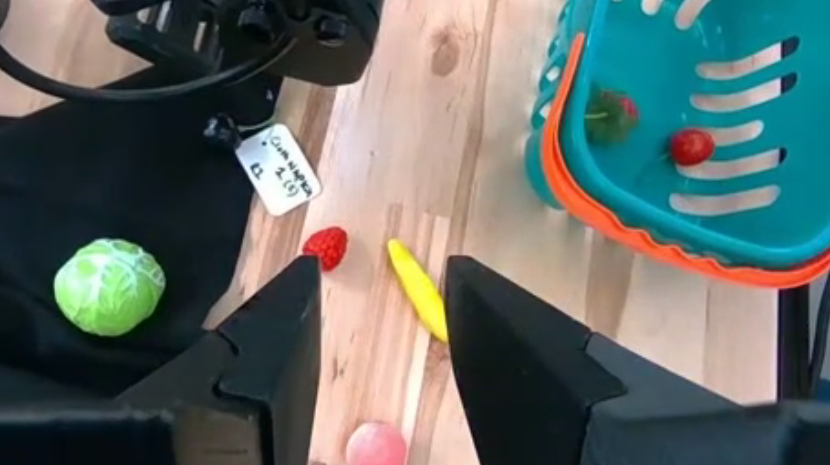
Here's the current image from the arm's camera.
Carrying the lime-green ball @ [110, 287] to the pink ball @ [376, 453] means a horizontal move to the right in the frame.
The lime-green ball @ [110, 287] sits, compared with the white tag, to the left in the photo.
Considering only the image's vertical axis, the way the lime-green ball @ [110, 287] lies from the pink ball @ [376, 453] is up.
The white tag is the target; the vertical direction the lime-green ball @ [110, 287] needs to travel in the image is up.
